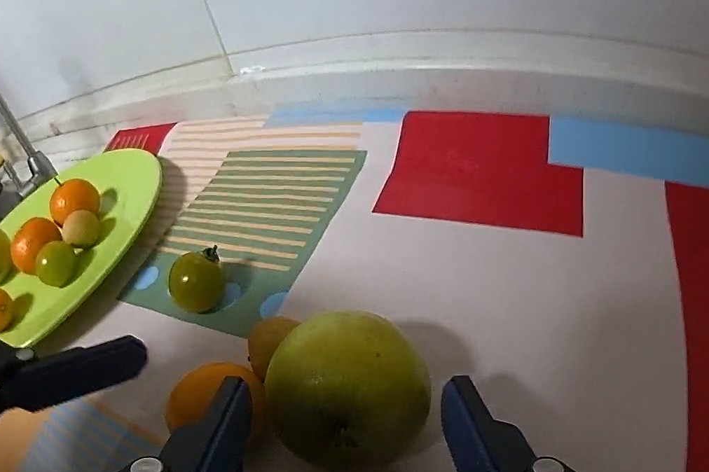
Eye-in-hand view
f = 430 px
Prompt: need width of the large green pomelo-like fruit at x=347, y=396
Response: 45 mm

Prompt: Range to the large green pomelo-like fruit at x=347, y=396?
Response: 106 mm

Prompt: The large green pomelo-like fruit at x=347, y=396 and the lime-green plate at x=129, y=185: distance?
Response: 253 mm

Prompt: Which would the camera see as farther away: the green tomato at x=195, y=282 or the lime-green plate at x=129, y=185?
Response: the lime-green plate

